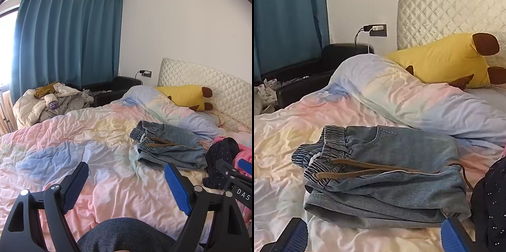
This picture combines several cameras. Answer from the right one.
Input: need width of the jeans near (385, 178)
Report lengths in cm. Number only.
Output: 29.1
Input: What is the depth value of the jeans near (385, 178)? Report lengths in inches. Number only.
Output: 16.1
